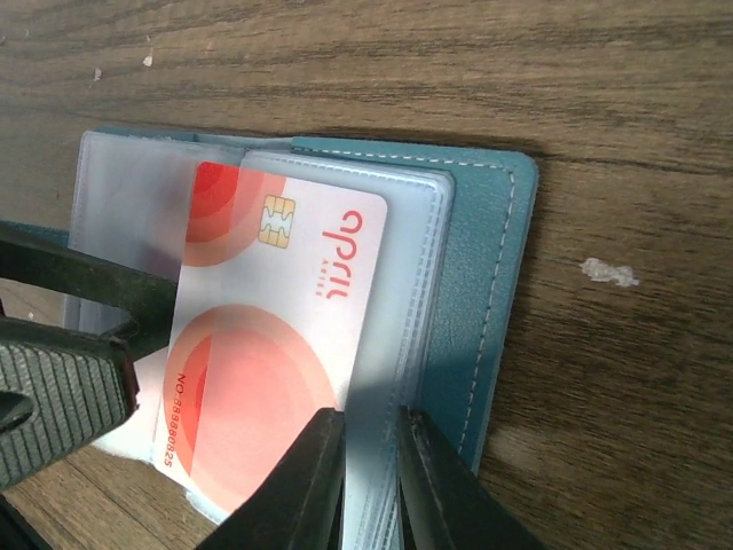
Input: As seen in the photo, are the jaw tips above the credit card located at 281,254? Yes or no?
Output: No.
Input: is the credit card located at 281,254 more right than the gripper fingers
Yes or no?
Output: No.
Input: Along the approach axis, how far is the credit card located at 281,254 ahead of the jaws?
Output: Approximately 23mm.
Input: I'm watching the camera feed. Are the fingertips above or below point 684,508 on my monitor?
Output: Above.
